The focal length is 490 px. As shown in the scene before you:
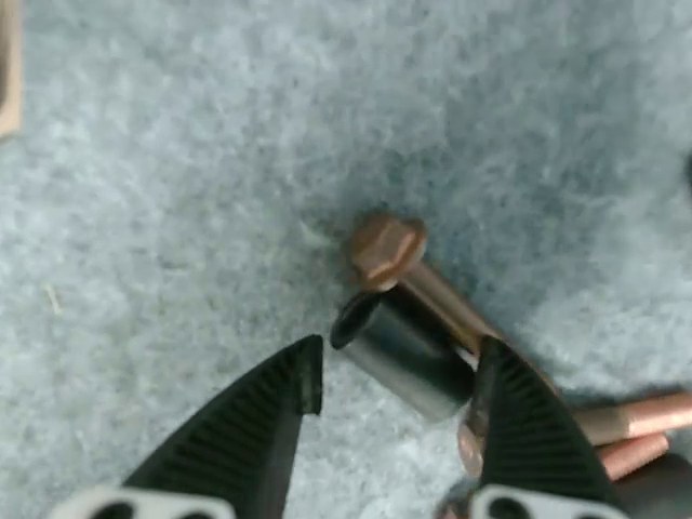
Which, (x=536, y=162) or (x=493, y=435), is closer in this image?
(x=493, y=435)

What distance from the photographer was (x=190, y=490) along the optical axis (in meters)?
0.079

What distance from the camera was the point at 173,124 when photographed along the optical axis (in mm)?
103

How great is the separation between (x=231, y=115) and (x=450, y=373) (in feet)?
0.260

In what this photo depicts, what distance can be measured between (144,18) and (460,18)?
0.215 ft

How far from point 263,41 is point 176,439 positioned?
0.080 m

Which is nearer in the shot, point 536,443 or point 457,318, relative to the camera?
point 536,443

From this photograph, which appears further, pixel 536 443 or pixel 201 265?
pixel 201 265

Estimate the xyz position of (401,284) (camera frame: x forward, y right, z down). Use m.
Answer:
(0.117, 0.010, 0.006)

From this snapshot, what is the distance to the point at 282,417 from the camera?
100 mm

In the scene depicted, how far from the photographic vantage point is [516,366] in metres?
0.111

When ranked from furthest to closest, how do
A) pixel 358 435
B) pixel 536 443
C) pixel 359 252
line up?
pixel 358 435 → pixel 359 252 → pixel 536 443

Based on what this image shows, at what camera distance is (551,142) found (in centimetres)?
11.8

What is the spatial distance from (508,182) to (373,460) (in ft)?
0.270

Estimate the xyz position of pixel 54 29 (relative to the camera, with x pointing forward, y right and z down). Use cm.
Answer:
(9.5, -6.0, -4.5)

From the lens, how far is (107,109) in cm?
10.0

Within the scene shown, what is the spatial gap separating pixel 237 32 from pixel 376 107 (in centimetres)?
3.3

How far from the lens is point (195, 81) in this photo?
102mm

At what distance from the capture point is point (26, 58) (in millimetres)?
96

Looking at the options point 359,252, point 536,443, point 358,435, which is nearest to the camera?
point 536,443

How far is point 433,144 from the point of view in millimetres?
113

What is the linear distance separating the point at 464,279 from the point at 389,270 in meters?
0.025

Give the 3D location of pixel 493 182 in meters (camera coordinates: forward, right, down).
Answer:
(0.118, 0.032, -0.019)
